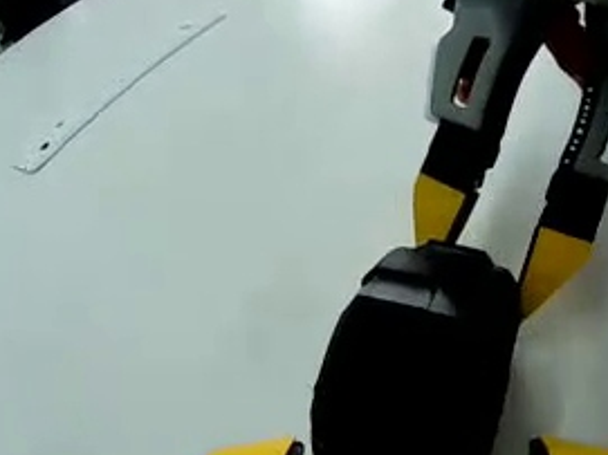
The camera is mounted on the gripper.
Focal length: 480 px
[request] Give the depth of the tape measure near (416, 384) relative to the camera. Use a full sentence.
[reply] From where the picture was taken, the tape measure near (416, 384) is about 10.9 cm away.
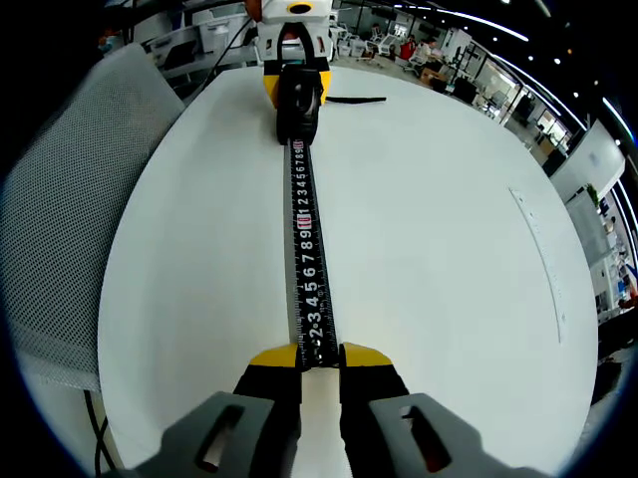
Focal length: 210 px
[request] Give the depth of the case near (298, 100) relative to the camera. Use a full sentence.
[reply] From where the picture was taken, the case near (298, 100) is about 17.4 cm away.
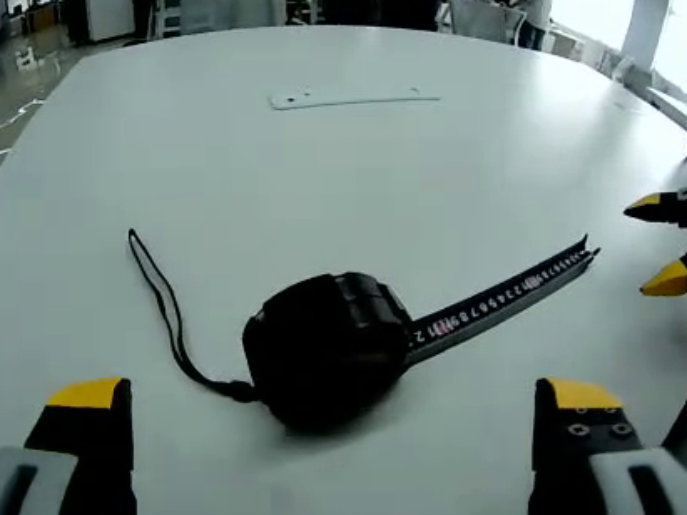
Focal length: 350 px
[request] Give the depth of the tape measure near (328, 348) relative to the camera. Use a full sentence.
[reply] From where the picture was taken, the tape measure near (328, 348) is about 15.9 cm away.
